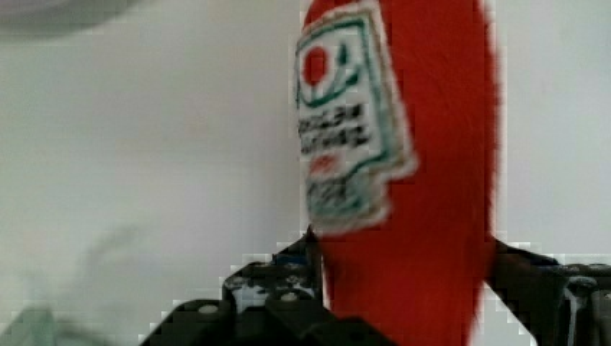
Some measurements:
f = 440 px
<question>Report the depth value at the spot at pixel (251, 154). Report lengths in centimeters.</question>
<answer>22.2 cm</answer>
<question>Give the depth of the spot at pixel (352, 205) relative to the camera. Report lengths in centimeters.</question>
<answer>14.5 cm</answer>
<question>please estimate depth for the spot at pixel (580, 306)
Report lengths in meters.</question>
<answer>0.113 m</answer>
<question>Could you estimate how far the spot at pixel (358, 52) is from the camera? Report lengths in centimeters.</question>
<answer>13.8 cm</answer>
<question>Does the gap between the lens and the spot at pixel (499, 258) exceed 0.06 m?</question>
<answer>yes</answer>
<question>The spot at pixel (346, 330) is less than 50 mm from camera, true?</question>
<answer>no</answer>
